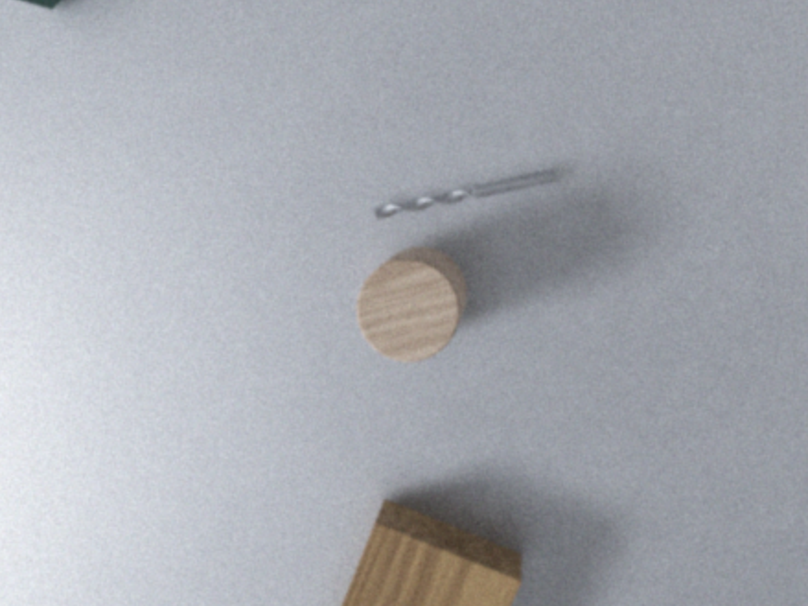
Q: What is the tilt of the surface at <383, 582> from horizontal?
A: 0 deg.
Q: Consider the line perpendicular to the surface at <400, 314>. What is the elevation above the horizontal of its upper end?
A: 90 deg.
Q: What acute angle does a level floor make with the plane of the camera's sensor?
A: 9 deg.
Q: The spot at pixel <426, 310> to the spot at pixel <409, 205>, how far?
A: 0.046 m.
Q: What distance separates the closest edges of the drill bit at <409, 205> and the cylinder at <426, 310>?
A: 0.010 m.
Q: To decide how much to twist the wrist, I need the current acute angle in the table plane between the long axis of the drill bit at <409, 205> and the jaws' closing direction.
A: 13 deg.
